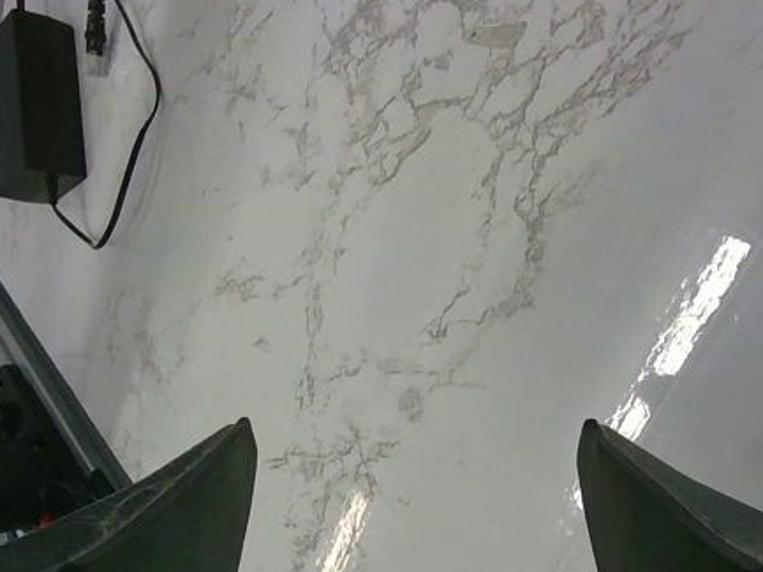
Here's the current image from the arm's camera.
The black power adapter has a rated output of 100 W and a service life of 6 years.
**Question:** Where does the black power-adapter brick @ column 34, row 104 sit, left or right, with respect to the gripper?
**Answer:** left

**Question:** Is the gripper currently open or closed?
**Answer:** The gripper is open.

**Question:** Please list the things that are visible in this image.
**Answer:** Marble-patterned surface, black power adapter, cable and connector, gripper fingers, dark equipment

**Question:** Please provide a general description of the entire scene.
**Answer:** The photograph looks down on a glossy white surface with a grey, marble-like vein pattern and bright light reflections. A black power adapter with a cable lies in the upper left, and some dark equipment is partly visible in the lower left. Two dark gripper fingers extend into view from the bottom, with nothing held between them.

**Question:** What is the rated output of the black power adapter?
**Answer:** The rated output of the black power adapter is 100 W.

